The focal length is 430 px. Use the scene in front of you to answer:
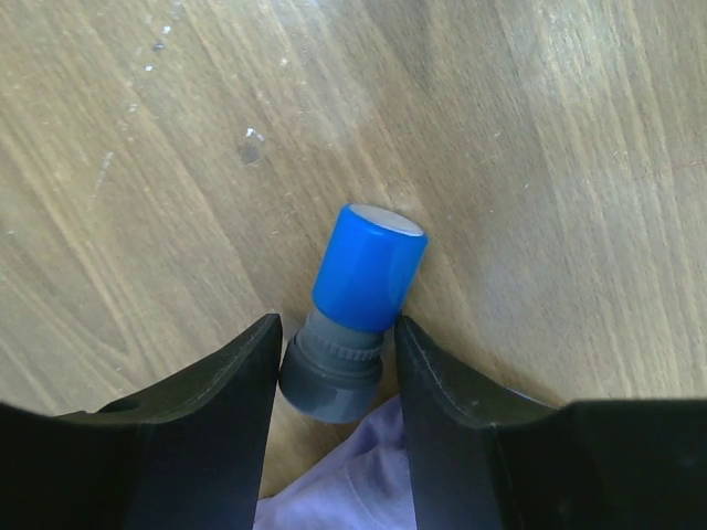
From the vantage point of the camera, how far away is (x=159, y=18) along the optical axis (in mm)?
125

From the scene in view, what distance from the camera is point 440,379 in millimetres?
90

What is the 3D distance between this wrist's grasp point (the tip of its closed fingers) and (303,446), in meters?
0.066

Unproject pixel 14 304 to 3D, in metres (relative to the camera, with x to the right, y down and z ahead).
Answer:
(-0.135, 0.013, 0.169)

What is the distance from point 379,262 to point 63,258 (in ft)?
0.398

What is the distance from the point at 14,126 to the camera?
14.1 cm

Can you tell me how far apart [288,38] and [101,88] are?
0.062 meters

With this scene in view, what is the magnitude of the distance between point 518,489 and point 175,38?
0.141 meters

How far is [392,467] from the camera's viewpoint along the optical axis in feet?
0.426

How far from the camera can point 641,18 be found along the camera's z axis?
11.3cm

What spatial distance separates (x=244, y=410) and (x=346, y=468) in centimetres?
6.0

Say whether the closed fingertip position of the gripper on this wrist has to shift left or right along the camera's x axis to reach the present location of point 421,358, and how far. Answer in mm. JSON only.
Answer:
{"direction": "right", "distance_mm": 22}

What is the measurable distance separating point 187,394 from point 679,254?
0.485 ft

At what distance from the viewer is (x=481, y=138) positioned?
0.129 metres

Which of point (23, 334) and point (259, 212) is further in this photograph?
point (23, 334)

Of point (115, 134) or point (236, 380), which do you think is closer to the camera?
point (236, 380)

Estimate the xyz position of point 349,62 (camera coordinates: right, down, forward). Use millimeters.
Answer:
(-2, -60, 124)

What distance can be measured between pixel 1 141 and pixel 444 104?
0.146 metres

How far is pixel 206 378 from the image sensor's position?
90mm

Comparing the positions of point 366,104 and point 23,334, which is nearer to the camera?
point 366,104

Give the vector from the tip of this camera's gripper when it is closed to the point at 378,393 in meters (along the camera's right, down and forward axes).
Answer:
(0.015, 0.028, 0.016)

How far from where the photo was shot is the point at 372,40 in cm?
12.1

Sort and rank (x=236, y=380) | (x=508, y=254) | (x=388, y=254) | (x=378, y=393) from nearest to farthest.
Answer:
1. (x=236, y=380)
2. (x=388, y=254)
3. (x=508, y=254)
4. (x=378, y=393)

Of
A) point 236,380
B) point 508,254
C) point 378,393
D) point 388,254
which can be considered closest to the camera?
point 236,380

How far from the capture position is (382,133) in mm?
131

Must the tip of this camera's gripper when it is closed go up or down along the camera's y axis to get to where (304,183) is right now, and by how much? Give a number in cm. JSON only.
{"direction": "up", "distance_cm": 4.7}

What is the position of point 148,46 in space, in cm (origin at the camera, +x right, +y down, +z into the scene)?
(-6.2, -6.7, 12.8)
